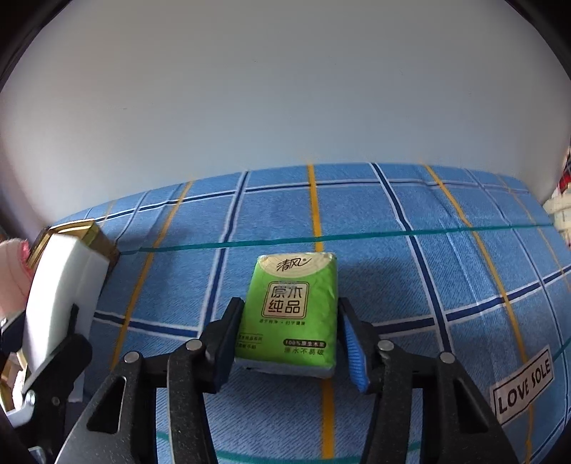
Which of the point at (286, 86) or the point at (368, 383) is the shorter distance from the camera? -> the point at (368, 383)
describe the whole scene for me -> A black gripper reaches in from the bottom of the frame over a blue cloth with orange, white, dark and green stripes, with a green packet between its fingers. A brown container with pale items is partly visible on the left, and a plain light grey surface fills the background. Part of a label with dark lettering shows at the lower right.
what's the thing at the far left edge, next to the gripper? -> It's an open brown box or container with white and pale pink items in or in front of it, partly cut off by the frame.
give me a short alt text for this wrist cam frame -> A green packet with Chinese text sits between black gripper fingers on a blue striped cloth.
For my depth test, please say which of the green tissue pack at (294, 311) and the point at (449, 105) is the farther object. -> the point at (449, 105)
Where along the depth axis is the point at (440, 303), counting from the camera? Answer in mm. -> approximately 119 mm
